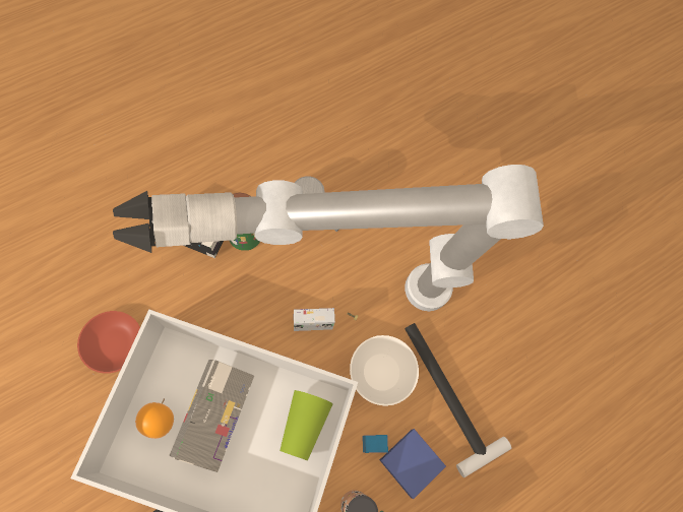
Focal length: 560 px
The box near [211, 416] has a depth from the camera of 40.6 inches.
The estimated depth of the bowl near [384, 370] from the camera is 44.9 inches.
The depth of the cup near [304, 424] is 40.3 inches.
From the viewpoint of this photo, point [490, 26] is 57.0 inches away.
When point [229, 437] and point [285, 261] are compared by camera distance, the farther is point [285, 261].
